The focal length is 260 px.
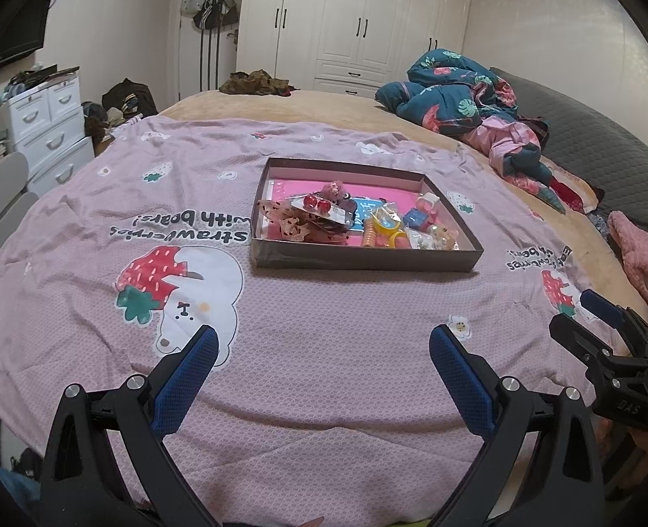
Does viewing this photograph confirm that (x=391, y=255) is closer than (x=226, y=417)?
No

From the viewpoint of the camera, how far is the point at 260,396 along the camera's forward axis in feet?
0.584

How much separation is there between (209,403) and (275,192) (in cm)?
32.7

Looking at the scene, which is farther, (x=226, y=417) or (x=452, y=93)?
(x=452, y=93)

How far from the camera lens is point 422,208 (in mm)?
373

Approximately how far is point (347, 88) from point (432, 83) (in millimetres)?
1503

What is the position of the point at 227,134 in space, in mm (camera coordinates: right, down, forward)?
(-227, -302, 528)

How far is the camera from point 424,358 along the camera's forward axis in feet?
0.739

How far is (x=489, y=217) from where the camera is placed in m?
0.439

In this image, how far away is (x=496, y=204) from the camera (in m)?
0.500

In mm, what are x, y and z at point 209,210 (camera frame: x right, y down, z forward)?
(-161, -74, 335)

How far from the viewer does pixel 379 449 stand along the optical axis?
16.0cm

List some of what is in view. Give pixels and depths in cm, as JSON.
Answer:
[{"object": "jewelry tray", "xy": [364, 264], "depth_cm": 29.6}, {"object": "pink quilt", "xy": [322, 348], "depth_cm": 22.1}]

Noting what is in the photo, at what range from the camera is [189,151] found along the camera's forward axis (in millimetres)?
467

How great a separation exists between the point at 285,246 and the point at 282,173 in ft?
0.730

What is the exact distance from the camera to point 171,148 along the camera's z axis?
474mm

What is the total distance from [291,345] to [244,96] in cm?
134.1

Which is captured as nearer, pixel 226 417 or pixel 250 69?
pixel 226 417
